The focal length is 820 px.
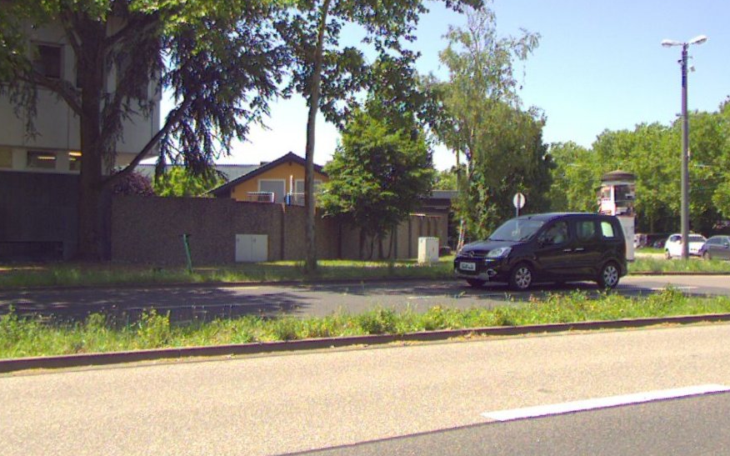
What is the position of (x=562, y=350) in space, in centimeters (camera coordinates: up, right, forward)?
(-132, 218, 956)

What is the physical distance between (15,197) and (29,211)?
2.15ft

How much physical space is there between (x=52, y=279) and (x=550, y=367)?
11.3 meters

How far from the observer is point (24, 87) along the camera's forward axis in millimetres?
25732

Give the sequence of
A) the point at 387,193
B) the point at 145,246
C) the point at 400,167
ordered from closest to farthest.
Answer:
1. the point at 145,246
2. the point at 400,167
3. the point at 387,193

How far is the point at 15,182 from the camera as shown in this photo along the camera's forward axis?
26.1 metres

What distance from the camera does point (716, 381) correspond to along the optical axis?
322 inches

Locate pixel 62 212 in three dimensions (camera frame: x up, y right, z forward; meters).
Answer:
(0.52, -10.41, 27.13)

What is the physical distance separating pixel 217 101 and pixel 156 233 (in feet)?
23.5

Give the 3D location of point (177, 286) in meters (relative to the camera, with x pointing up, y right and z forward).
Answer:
(-1.18, -3.93, 16.78)

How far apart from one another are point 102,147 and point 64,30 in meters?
6.00

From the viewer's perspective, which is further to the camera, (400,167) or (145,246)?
(400,167)

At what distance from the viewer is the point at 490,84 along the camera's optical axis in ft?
149

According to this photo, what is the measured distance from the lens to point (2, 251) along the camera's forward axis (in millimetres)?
25904

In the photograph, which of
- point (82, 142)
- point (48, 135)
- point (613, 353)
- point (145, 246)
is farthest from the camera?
point (145, 246)

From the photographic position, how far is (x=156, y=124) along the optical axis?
2459 centimetres

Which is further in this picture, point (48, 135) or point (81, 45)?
point (48, 135)

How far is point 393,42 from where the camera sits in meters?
21.0

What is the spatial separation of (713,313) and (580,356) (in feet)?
19.8

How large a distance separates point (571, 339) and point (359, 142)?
2476 centimetres

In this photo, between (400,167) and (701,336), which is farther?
(400,167)

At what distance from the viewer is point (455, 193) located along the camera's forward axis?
44964mm

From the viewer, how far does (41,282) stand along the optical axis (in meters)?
16.1
